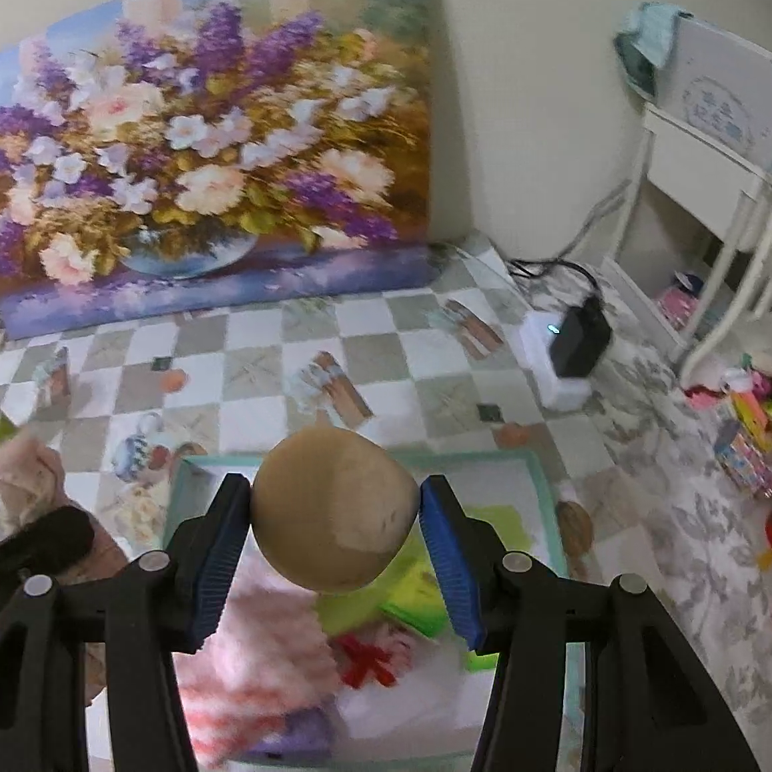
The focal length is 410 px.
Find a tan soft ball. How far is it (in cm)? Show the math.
Pixel: (335, 508)
Edge pixels: (258, 469), (397, 550)
Size in the image = √((397 − 258)² + (550 − 469)²) = 161 px
Physical size ≈ 4.6 cm
Distance from the camera = focal length × physical size / size in the image = 410 × 4.6 / 161 = 11.7 cm
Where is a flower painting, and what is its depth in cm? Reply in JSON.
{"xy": [224, 137], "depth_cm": 36.8}
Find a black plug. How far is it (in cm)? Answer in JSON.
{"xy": [584, 336], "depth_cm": 30.9}
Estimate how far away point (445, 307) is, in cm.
46.6
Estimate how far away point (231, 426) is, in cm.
36.9
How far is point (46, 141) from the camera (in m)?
0.330
